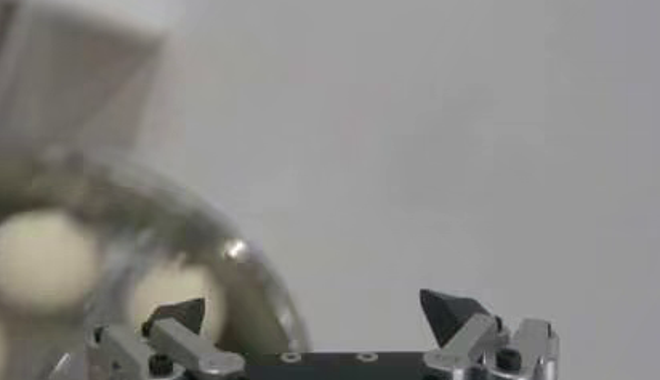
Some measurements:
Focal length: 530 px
Compute the depth of the spot at pixel (636, 209) in camera coordinates. Measure in inches. 16.4
What is the distance between the camera and the spot at pixel (204, 80), in inches? 31.5
The spot at pixel (114, 16) — depth, in inches? 32.4
Which of the two, the spot at pixel (178, 294) or the spot at pixel (447, 286), is further from the camera? spot at pixel (447, 286)
What's the straight distance from the spot at pixel (258, 335) over to the spot at pixel (178, 294), in inches? 2.6
how far away is the spot at pixel (636, 209) from the spot at pixel (204, 80)
Measure in inches. 23.7
